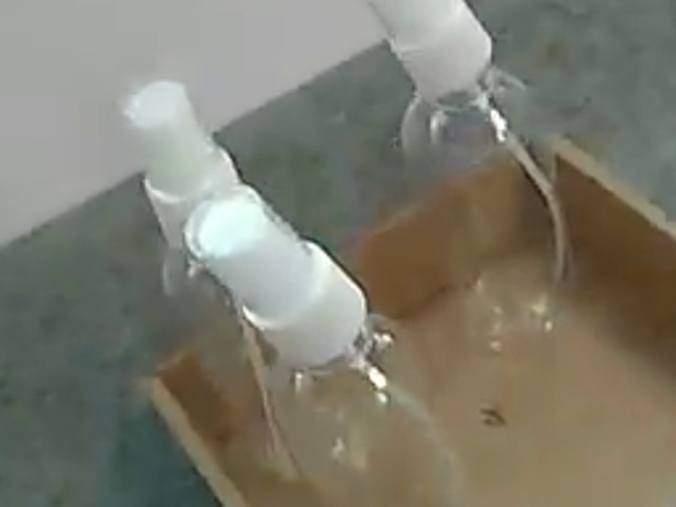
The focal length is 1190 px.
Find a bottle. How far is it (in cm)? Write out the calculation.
Position in the image: (468, 120)
Endpoints: (406, 158), (534, 103)
Apparent size = √((534 − 406)² + (158 − 103)²) = 139 px
True size ≈ 4.0 cm
Distance from the camera = focal length × true size / apparent size = 1190 × 4.0 / 139 = 34.2 cm
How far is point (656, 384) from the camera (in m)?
0.368
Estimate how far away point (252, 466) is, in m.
0.376
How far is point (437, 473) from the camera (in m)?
0.364
